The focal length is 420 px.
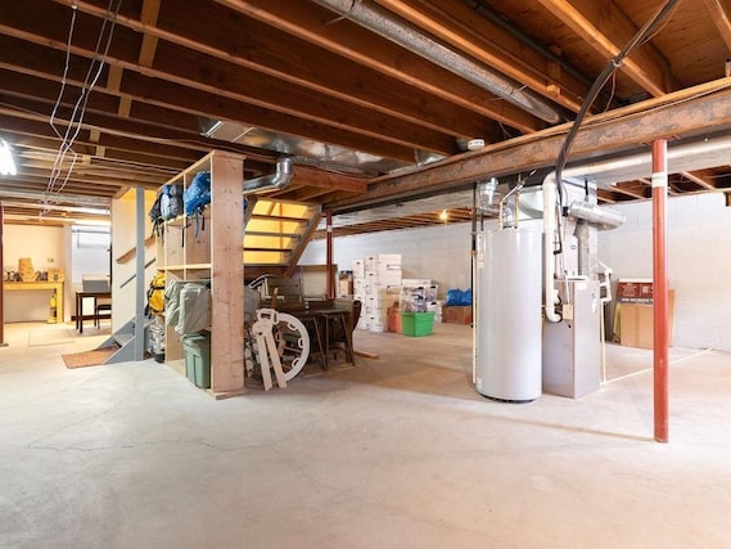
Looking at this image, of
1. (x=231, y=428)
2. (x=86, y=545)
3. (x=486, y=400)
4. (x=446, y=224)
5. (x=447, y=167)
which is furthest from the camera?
(x=446, y=224)

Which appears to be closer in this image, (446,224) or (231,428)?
(231,428)

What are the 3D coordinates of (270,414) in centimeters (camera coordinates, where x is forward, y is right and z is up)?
(327, -74, -110)

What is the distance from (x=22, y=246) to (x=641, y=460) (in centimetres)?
1167

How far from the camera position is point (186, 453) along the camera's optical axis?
2594 millimetres

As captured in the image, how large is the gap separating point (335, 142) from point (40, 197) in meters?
4.77

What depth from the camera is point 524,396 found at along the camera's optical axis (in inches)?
137

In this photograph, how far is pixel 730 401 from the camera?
3462 mm

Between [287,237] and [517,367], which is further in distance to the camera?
[287,237]

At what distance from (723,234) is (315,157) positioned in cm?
574

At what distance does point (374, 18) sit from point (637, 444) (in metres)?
2.92

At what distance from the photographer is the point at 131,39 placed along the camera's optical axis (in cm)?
231

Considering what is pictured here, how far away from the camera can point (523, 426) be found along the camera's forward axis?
297 cm

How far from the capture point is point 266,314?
4.13 m

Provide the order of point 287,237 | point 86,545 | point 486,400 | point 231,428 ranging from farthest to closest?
point 287,237 → point 486,400 → point 231,428 → point 86,545

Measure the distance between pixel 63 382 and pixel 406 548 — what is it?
415 centimetres

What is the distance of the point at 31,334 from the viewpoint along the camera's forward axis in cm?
750

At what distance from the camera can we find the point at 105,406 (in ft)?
11.5

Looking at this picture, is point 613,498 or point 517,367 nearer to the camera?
point 613,498

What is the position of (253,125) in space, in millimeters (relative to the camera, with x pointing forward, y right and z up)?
(3277, -875, 1169)

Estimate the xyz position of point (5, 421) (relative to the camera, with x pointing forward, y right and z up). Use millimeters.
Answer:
(3159, -2689, -1095)

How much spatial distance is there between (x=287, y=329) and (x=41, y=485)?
8.55ft

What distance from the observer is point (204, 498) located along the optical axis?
6.78 feet
